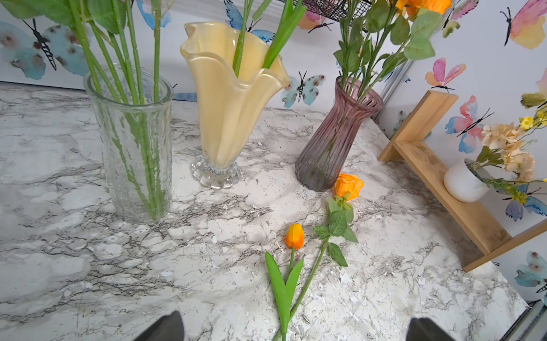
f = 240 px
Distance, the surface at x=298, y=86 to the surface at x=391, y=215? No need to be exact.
43 cm.

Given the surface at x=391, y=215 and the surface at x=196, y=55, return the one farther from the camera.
The surface at x=391, y=215.

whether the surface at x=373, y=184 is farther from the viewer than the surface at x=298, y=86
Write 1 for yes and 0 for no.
0

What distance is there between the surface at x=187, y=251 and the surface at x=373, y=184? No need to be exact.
49 cm.

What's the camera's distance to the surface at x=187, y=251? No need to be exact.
37 cm.

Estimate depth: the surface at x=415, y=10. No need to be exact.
40 cm.

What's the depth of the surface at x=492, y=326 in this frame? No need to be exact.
44 cm.

